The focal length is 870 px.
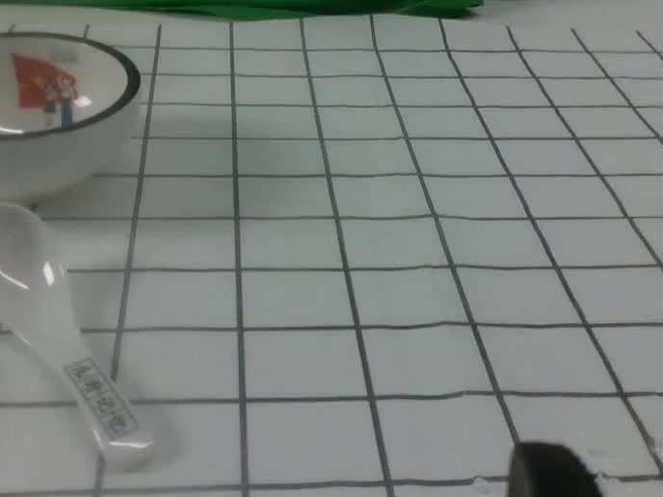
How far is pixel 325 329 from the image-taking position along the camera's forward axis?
0.360 metres

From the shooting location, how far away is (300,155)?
0.478 m

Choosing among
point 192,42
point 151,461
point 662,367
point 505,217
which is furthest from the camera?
point 192,42

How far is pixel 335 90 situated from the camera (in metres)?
0.550

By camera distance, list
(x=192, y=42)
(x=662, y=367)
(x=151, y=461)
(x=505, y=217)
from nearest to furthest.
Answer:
(x=151, y=461) → (x=662, y=367) → (x=505, y=217) → (x=192, y=42)

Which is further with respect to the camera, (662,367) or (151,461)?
(662,367)

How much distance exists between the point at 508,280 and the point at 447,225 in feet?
0.157

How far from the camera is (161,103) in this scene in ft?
1.677

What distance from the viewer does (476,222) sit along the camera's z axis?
440 millimetres

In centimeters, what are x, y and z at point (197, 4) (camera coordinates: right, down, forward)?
(-10.1, -18.4, 66.0)

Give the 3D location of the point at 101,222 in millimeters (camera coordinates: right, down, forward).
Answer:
(-107, -12, 405)

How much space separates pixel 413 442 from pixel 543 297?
0.114m

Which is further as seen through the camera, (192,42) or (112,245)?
(192,42)

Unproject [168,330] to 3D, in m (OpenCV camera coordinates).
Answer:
(-0.066, 0.033, 0.348)

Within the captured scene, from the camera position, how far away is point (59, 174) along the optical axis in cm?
38.5

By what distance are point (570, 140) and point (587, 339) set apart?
18.6 centimetres

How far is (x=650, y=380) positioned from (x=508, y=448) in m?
0.077

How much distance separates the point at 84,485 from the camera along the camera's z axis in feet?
0.924

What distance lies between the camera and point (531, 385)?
0.346m

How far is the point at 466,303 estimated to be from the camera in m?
0.385

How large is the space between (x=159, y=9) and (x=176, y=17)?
2.7 cm

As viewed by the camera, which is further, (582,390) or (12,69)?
(12,69)
